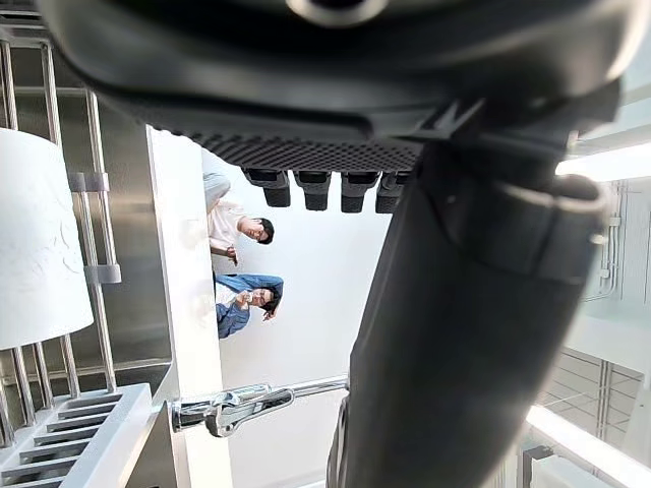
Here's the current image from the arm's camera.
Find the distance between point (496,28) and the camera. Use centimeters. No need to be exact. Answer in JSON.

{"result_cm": 4}

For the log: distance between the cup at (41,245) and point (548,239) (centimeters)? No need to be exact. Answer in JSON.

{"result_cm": 24}

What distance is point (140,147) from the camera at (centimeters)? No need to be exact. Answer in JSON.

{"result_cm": 40}

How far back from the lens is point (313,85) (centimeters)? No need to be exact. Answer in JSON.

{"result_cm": 4}

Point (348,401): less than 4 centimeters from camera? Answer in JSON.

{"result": false}

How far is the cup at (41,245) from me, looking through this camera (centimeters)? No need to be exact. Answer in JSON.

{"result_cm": 17}

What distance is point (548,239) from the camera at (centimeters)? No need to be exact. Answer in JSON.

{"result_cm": 4}

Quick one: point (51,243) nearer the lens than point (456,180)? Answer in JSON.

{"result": false}

